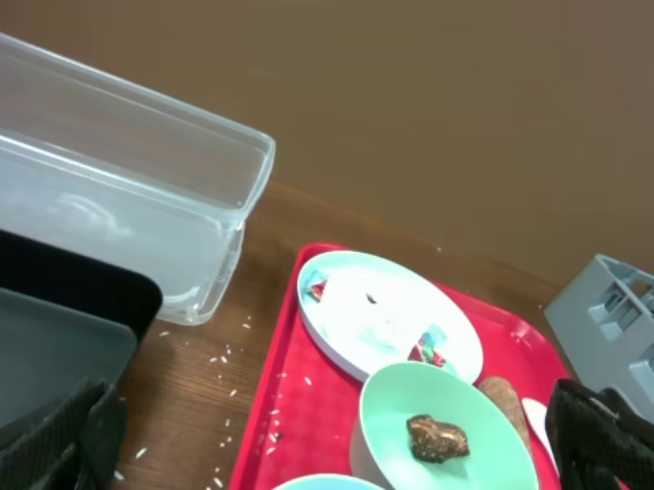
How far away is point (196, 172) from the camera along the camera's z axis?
0.461 m

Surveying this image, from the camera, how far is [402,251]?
1.919 ft

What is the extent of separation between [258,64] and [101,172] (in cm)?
22.8

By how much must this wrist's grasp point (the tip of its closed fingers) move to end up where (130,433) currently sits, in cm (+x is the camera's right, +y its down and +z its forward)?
(-11.2, 7.3, 15.6)

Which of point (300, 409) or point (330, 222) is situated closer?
point (300, 409)

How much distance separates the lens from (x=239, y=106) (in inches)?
22.68

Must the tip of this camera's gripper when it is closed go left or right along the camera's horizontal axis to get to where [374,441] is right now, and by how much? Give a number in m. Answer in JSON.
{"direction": "right", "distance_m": 0.031}

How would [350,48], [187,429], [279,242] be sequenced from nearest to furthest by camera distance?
[187,429] → [279,242] → [350,48]

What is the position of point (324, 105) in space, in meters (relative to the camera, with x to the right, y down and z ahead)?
(-0.002, -0.180, 0.570)

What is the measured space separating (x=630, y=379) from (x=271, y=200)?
435mm

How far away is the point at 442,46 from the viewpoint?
0.530m

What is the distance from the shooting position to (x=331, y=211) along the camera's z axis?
60.5 centimetres

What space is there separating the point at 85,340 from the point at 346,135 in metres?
0.407

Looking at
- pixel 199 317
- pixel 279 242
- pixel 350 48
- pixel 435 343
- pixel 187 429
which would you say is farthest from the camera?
pixel 350 48

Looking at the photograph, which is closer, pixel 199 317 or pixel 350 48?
pixel 199 317

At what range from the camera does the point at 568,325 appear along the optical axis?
52.9cm

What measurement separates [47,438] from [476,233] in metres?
0.635

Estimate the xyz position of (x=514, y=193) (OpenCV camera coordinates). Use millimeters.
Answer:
(263, -72, 616)

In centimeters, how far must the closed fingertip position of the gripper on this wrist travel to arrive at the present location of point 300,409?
22.7

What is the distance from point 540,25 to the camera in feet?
1.688

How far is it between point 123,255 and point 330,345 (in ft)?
0.612

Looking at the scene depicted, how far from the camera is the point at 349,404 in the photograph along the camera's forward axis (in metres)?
0.325

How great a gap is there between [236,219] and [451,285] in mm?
277

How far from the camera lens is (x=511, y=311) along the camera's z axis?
556 mm

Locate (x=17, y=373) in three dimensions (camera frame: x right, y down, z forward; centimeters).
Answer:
(-17.8, 7.4, 25.4)

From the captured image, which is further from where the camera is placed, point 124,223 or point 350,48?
point 350,48

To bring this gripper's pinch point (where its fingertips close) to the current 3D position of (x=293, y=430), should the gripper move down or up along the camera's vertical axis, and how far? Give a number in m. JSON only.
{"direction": "down", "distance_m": 0.088}
